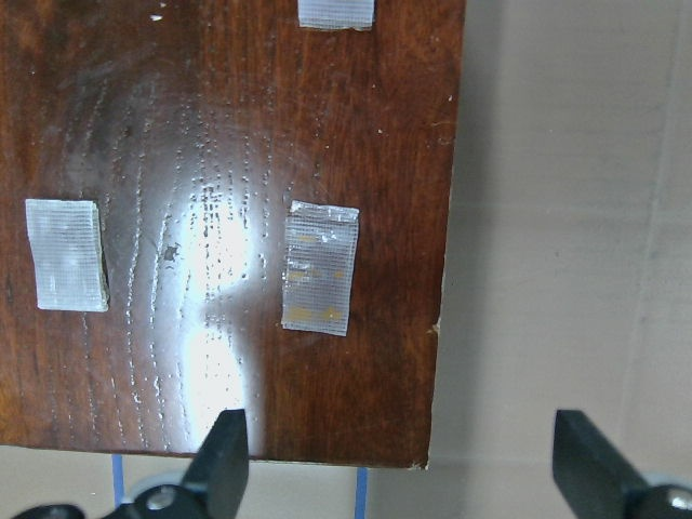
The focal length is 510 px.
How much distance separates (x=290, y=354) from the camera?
0.807ft

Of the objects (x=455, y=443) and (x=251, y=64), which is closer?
(x=251, y=64)

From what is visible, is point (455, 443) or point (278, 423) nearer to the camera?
point (278, 423)

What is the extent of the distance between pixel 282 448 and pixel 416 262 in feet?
0.386

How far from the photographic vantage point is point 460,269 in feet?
1.466

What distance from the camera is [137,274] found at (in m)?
0.238

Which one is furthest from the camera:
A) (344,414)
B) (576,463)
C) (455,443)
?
(455,443)

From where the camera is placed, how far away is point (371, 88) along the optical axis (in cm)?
22.0

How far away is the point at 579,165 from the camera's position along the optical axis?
42.5 centimetres

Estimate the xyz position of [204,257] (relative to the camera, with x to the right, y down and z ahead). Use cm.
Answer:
(-7.0, 0.0, 23.7)

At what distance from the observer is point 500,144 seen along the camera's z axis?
422 mm

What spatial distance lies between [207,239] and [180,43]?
86mm

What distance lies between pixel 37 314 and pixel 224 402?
99mm

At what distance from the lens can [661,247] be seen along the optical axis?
17.34 inches

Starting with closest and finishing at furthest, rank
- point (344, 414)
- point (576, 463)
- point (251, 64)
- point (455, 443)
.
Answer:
point (576, 463) → point (251, 64) → point (344, 414) → point (455, 443)

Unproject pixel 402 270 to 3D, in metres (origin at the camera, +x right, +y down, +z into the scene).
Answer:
(0.022, 0.006, 0.236)

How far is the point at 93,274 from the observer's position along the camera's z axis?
0.236 m

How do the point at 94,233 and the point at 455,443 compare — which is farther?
the point at 455,443

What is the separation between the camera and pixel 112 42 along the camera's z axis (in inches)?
8.63

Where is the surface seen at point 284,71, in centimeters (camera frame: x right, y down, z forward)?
(-3.0, -8.1, 22.0)

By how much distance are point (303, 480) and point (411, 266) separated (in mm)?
348

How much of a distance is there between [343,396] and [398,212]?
95 millimetres

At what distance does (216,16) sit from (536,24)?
28.7 cm
